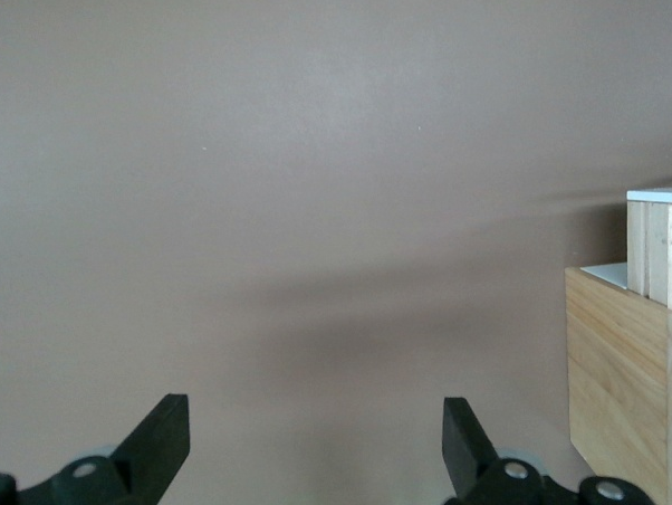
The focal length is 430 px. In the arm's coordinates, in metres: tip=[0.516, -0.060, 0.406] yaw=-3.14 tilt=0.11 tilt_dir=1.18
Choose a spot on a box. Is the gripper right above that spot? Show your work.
Box: pixel (632, 382)
Where the gripper would land: (350, 230)
Gap right in the picture ≈ 0.300 m
Gap up in the picture ≈ -0.143 m
Picture right, in the arm's axes = (cos(yaw), sin(yaw)) = (cos(-3.14), sin(-3.14)) = (-1.000, -0.002)
Picture up, in the arm's axes = (-sin(yaw), cos(yaw)) = (0.002, -1.000)
Move = gap right * picture right + gap up * picture up = 0.300 * (-1.000, -0.002) + (-0.143) * (0.002, -1.000) = (-0.300, 0.142) m
New position = tip + move = (0.516, -0.060) + (-0.300, 0.142) = (0.216, 0.082) m
Distance to move = sqrt((-0.300)^2 + 0.142^2) = 0.332 m
Lined up (within 0.02 m)? 0.332 >= 0.02, so no
